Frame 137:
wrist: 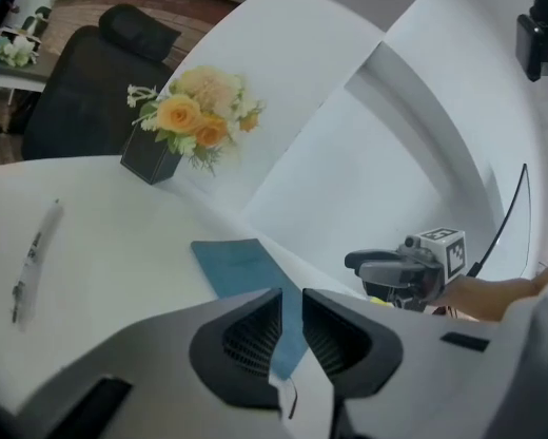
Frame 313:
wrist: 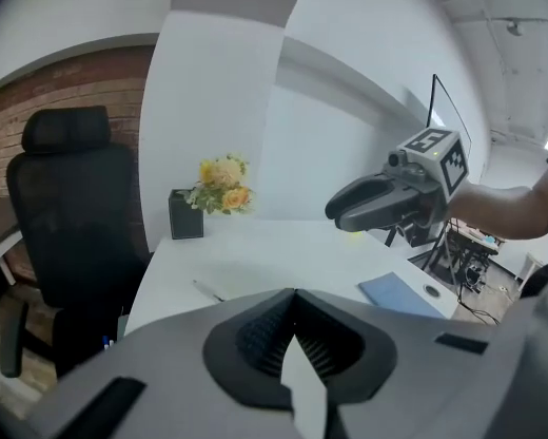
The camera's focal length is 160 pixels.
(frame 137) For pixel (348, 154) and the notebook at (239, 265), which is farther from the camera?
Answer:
pixel (348, 154)
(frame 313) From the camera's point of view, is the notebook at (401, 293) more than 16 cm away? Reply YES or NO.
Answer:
YES
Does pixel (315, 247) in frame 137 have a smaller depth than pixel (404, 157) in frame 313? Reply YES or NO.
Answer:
NO
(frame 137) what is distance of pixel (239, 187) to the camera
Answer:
~40.5 cm
